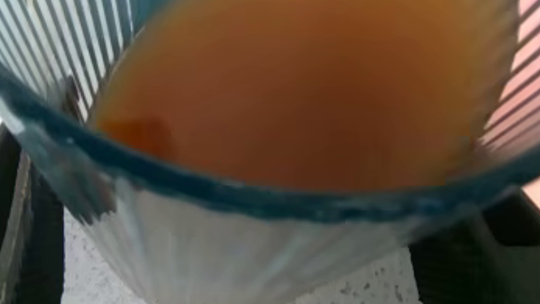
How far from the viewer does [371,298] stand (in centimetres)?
24.3

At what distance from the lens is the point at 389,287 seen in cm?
24.0

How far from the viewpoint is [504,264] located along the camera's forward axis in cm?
8.3

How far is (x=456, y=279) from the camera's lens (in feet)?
0.312

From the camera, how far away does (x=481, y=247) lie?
87 millimetres
